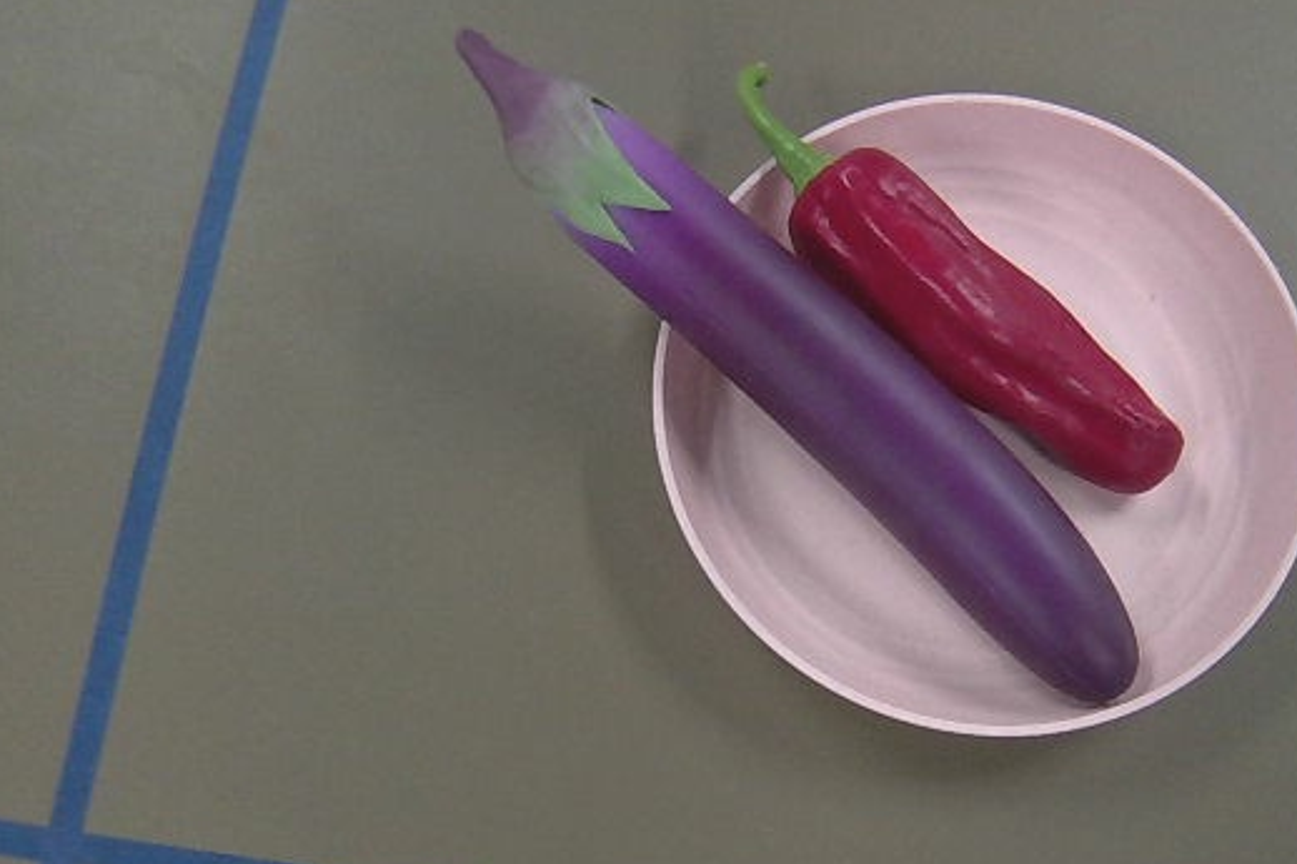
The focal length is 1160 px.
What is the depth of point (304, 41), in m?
0.389
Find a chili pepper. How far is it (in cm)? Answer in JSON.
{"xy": [870, 226], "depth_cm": 33.1}
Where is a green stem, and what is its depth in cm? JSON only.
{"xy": [802, 159], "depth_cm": 34.4}
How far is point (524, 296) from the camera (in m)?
0.375
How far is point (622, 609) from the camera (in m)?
0.358
